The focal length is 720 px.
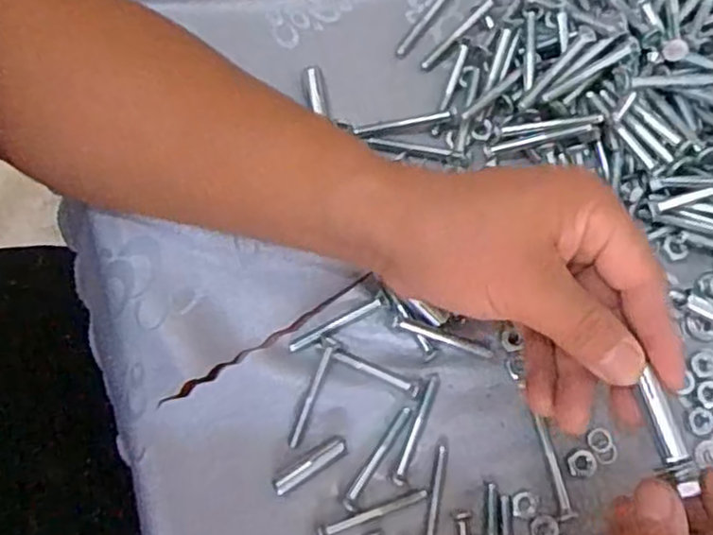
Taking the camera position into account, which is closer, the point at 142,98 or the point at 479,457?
the point at 142,98

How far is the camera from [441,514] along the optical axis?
0.350 metres

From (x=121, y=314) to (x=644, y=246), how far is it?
0.253 m

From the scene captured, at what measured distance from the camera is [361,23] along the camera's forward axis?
403 millimetres

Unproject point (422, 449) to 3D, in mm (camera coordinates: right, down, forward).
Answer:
(33, 90, 356)

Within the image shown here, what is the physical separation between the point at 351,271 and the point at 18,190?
96.7 cm

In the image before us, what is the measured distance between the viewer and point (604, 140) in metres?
0.378

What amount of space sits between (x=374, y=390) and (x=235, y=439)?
0.073 metres

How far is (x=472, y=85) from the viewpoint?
1.288 ft

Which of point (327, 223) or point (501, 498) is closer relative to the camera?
point (327, 223)

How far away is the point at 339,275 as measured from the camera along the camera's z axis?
37.3cm

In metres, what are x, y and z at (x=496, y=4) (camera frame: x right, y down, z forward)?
(0.077, -0.144, 0.394)

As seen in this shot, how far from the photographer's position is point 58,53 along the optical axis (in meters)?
0.311

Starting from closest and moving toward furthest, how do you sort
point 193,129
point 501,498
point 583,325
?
point 583,325
point 193,129
point 501,498

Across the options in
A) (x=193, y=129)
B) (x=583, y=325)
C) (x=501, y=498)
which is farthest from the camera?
(x=501, y=498)

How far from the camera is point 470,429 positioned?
0.360 m

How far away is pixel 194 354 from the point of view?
361 millimetres

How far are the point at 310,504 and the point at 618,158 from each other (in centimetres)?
23.6

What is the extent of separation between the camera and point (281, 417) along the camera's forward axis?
1.174ft

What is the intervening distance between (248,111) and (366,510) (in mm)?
196

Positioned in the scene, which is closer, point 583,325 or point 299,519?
point 583,325

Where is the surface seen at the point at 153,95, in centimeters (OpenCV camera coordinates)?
(-8.8, -7.4, 31.3)

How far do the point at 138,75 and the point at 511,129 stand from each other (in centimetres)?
18.9
